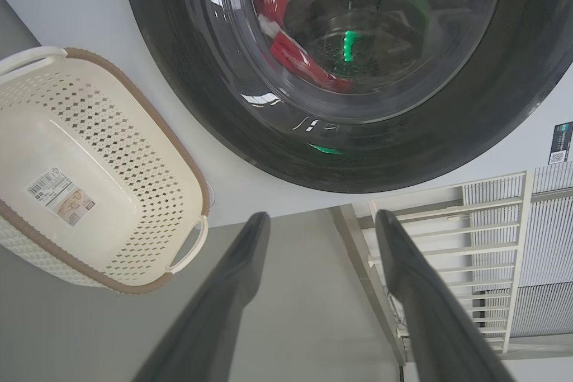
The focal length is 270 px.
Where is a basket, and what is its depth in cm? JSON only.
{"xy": [87, 191], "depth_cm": 43.0}
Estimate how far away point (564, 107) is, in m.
0.34
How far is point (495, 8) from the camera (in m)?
0.30
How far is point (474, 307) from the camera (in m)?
2.07
